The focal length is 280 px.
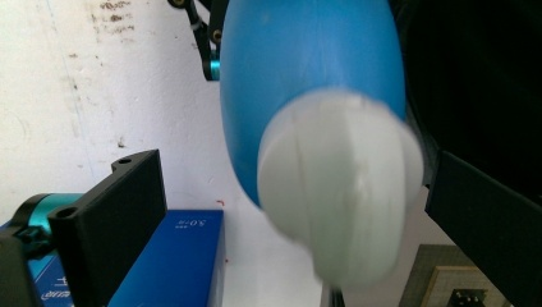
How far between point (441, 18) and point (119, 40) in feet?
1.192

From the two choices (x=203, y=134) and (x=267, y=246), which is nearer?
(x=203, y=134)

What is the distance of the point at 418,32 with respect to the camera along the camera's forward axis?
1.202 feet

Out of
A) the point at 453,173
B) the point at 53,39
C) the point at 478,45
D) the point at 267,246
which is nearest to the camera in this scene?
the point at 453,173

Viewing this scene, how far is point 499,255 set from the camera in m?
0.073

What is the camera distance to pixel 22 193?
0.334 m

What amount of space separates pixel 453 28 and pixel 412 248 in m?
1.153

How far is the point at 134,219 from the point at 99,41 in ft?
0.895

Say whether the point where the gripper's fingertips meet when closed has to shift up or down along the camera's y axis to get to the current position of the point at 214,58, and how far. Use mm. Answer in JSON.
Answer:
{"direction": "up", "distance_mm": 55}

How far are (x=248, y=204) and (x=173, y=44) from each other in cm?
20.6

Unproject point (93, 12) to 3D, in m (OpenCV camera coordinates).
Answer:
(-0.173, -0.138, 0.269)

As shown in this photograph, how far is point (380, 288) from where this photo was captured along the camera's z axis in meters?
1.310

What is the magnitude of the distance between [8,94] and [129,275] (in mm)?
233

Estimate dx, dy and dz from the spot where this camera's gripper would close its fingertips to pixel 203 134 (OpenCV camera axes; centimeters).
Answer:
(-8.8, -2.9, 20.8)

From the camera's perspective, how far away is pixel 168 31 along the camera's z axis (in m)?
0.280

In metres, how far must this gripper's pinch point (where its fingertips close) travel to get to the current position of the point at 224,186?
0.246

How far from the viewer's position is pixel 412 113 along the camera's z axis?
16.28 inches

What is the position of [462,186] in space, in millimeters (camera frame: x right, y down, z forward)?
(59, 10, 85)

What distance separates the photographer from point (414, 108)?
0.402 m

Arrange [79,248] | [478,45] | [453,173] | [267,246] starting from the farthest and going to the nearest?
1. [267,246]
2. [478,45]
3. [453,173]
4. [79,248]

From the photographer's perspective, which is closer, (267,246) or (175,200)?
(175,200)

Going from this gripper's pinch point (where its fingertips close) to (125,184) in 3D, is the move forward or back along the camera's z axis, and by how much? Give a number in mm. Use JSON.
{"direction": "back", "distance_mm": 36}

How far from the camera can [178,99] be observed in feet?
1.000

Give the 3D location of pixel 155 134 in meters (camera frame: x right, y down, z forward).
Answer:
(-0.133, -0.021, 0.318)

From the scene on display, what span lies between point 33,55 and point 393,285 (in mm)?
1502

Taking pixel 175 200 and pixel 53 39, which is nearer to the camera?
pixel 53 39

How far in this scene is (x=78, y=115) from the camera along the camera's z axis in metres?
0.304
